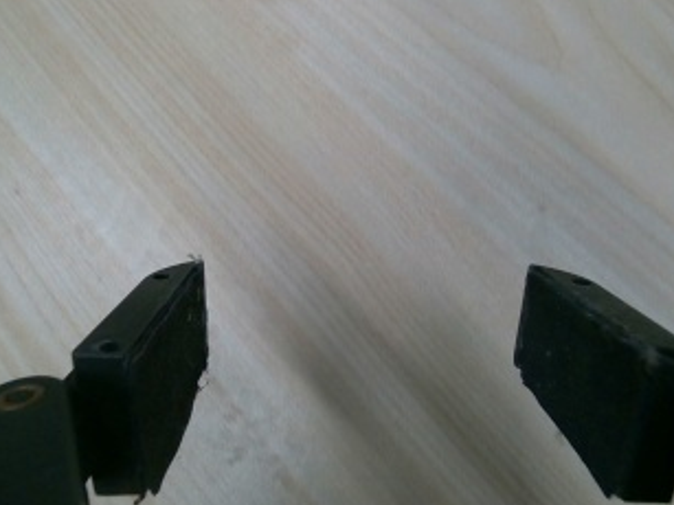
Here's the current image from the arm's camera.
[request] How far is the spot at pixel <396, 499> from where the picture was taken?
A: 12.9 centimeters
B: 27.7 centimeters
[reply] A
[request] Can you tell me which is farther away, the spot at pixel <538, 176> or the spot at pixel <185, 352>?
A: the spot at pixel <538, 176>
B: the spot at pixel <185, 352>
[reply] A
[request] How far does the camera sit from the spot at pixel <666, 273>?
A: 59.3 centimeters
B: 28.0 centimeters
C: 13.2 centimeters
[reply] C
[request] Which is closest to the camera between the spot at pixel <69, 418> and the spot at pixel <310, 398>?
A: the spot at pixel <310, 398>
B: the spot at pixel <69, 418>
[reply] B
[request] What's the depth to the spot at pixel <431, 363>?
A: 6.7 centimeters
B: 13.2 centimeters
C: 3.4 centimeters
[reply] B
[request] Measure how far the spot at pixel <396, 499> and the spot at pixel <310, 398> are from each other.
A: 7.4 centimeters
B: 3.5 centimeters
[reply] B
